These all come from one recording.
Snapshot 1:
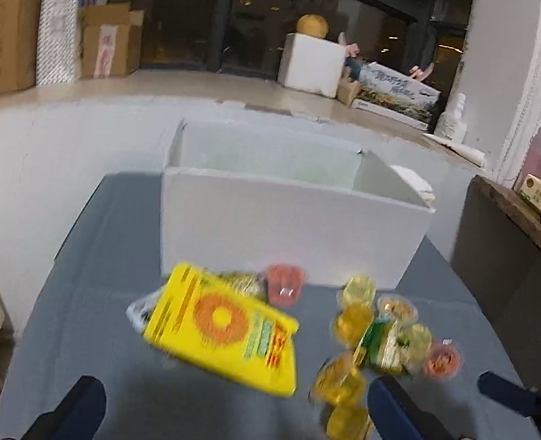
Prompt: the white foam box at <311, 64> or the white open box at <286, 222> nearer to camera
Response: The white open box is in front.

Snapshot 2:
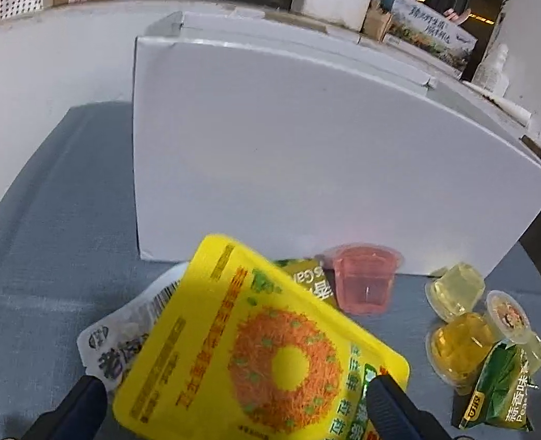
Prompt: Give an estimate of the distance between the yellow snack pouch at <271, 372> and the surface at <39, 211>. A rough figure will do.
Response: It's about 0.19 m.

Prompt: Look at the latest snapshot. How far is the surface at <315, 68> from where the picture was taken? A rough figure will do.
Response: Close to 0.11 m.

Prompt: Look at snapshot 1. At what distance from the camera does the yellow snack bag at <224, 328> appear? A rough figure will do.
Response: It's roughly 0.24 m from the lens.

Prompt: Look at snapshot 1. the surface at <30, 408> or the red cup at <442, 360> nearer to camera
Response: The surface at <30, 408> sits closer.

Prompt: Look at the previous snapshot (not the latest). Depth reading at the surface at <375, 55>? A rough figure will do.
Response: I'd say 1.07 m.

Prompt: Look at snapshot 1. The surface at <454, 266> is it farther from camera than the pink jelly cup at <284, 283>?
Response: yes

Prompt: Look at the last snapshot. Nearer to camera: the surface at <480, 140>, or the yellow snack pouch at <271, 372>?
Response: The yellow snack pouch at <271, 372> is in front.

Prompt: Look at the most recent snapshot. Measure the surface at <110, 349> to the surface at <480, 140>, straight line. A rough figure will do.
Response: I get 0.21 m.

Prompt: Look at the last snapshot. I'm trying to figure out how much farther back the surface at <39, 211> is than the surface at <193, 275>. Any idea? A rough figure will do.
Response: by 0.06 m

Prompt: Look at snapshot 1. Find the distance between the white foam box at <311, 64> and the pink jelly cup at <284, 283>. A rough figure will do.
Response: Roughly 0.79 m.

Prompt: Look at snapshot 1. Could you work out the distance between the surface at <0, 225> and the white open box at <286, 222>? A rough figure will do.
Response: My estimate is 0.66 m.

